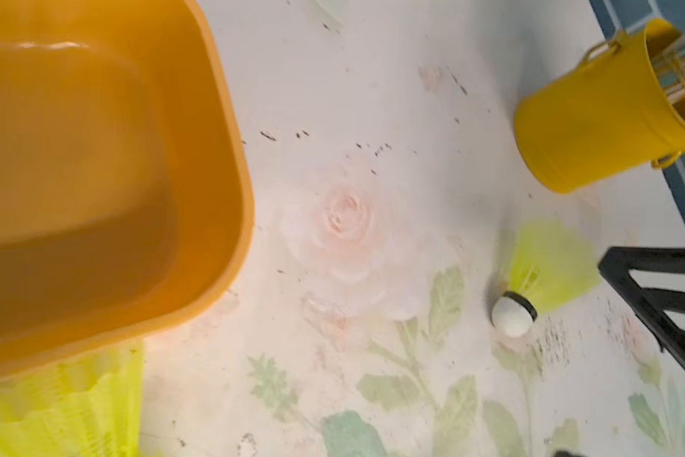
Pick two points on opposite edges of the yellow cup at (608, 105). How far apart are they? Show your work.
Real size ≈ 8.7 cm
Edge pixels: (583, 60), (641, 163)
Apparent size = √((641 − 583)² + (163 − 60)²) = 118 px
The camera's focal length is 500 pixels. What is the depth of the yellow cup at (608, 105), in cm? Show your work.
Distance from the camera = focal length × real size / apparent size = 500 × 8.7 / 118 = 36.9 cm
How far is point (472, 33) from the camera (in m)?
0.461
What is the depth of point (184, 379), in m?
0.249
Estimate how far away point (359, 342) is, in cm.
30.4
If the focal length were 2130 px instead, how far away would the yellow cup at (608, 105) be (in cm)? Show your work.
Distance from the camera = focal length × real size / apparent size = 2130 × 8.7 / 118 = 157.0 cm
